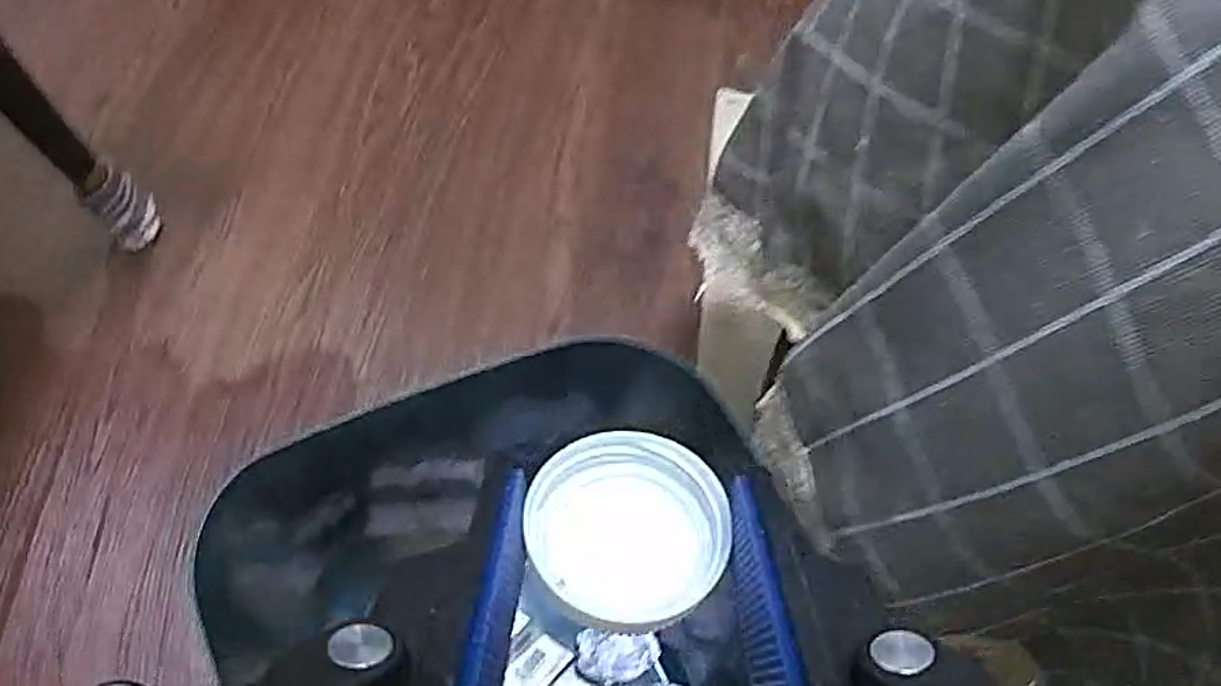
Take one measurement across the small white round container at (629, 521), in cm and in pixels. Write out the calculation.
Physical size ~ 3.1 cm
Opposite edges: (626, 431), (626, 632)
Apparent size = 632 - 431 = 201 px
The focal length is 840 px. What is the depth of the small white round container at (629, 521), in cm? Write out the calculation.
Depth = focal length * physical size / apparent size = 840 * 3.1 / 201 = 13.0 cm
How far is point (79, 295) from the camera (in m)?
0.617
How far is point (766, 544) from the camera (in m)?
0.101
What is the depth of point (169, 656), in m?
0.483
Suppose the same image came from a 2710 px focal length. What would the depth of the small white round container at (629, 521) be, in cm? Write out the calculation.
Depth = focal length * physical size / apparent size = 2710 * 3.1 / 201 = 41.8 cm
